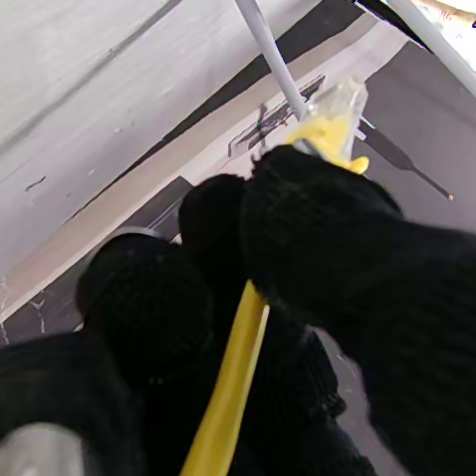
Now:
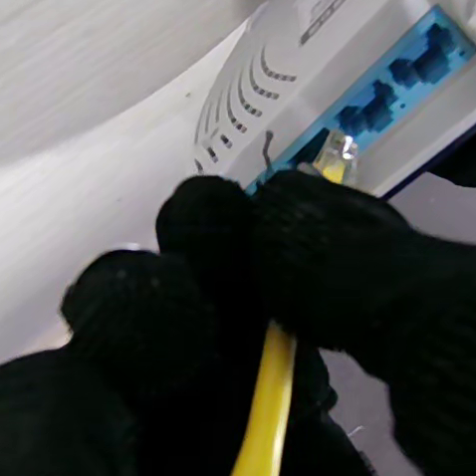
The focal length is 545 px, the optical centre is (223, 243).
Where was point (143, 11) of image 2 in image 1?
out of view
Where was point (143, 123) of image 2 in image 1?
out of view
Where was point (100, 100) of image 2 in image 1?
out of view
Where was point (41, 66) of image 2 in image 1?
out of view
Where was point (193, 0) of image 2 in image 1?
out of view
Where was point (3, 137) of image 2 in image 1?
out of view
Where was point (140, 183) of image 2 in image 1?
out of view
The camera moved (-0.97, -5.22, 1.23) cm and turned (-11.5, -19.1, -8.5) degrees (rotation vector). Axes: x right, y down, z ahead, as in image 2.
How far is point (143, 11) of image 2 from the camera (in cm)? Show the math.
Match in image 1: out of view, so can't triangulate
Estimated depth ~ 16.4 cm
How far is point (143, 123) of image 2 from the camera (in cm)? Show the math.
Match in image 1: out of view, so can't triangulate
Estimated depth ~ 23.5 cm
